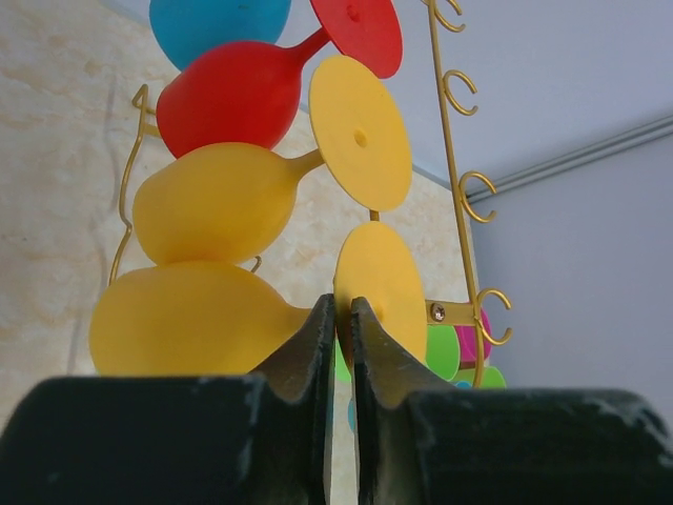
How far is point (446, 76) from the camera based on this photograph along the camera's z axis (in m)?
0.277

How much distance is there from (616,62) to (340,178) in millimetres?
713

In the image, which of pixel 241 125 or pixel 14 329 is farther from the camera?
pixel 14 329

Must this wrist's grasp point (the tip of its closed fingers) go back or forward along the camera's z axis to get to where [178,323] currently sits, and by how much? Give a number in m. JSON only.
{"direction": "forward", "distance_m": 0.040}

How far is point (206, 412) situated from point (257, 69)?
25.8cm

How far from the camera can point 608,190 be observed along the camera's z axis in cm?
86.1

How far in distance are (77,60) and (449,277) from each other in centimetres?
73.0

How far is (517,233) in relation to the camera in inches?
38.78

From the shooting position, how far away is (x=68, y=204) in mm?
399

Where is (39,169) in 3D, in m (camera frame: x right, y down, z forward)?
(-0.290, -0.080, 0.389)

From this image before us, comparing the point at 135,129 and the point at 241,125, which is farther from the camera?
the point at 135,129

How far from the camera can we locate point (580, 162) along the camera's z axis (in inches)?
35.36

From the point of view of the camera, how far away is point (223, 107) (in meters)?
0.260

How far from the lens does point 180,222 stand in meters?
0.226

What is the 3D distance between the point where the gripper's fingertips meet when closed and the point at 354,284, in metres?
0.011

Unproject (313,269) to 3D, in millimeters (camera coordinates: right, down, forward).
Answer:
(-41, 25, 609)

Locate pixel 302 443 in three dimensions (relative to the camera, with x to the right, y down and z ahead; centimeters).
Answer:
(-0.5, 2.5, 5.3)

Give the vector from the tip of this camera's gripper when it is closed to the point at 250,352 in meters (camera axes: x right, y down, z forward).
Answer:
(-0.043, 0.027, 0.041)

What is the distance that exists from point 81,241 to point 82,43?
22.6 cm

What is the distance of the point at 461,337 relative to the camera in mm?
572

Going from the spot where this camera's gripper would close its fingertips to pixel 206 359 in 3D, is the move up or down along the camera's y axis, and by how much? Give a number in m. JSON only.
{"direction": "down", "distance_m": 0.030}

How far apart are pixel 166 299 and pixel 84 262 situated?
0.870 ft

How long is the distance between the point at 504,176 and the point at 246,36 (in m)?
0.858

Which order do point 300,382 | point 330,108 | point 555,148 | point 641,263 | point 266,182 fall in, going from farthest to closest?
point 555,148 > point 641,263 > point 266,182 > point 330,108 > point 300,382

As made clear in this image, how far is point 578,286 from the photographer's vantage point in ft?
2.850

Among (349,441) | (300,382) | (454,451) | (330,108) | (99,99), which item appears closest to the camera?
(454,451)

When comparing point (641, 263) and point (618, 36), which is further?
point (641, 263)
